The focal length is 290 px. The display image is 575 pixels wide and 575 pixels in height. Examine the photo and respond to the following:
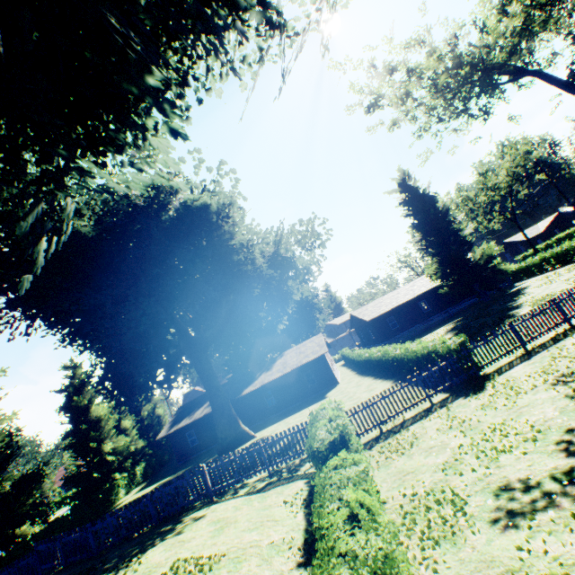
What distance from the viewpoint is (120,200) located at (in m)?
21.6

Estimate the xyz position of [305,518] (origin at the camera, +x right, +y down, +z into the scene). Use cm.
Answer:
(48, 638, 793)

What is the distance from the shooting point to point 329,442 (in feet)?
25.6

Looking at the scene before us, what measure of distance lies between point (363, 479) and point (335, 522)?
3.31ft

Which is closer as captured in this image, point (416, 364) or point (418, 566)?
point (418, 566)

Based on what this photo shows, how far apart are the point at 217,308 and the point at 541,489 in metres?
25.5

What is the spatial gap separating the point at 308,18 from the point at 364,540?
46.2 feet

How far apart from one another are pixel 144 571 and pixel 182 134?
10.4 meters

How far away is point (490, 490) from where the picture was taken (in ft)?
20.1

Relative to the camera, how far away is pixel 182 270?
21172mm

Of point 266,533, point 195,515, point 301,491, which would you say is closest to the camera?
point 266,533

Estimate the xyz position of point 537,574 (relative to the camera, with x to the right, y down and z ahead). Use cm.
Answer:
(364, 417, 418)

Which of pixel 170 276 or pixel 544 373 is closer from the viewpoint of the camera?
pixel 544 373

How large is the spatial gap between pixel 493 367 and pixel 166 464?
41.0 metres

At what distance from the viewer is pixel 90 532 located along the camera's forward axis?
11.5m

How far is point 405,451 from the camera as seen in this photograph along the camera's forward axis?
9.52 meters

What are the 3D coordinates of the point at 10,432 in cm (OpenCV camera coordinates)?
(-2677, 1401, 2777)

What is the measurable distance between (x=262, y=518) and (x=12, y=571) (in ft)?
55.5

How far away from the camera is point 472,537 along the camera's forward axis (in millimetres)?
5281

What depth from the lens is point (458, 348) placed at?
13070mm

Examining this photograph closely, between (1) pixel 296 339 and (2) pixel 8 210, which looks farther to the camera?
(1) pixel 296 339

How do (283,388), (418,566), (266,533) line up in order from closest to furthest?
(418,566) < (266,533) < (283,388)

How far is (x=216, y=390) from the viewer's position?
26.6 meters
